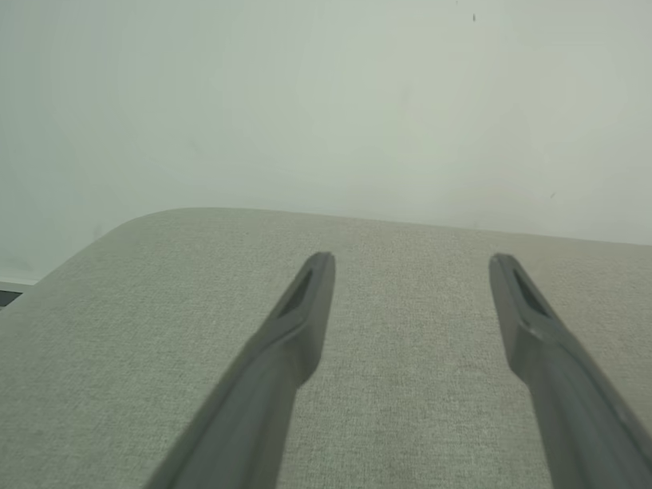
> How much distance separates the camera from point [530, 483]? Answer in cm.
About 18.5 cm.
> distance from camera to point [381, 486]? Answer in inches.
The camera is 7.7 in from point [381, 486].
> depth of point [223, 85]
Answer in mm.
Close to 623 mm.
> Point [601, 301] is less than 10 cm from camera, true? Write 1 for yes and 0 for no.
0
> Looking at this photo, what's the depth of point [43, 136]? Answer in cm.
Its depth is about 70.9 cm.
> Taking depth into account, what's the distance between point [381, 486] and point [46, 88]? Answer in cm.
~75.9 cm
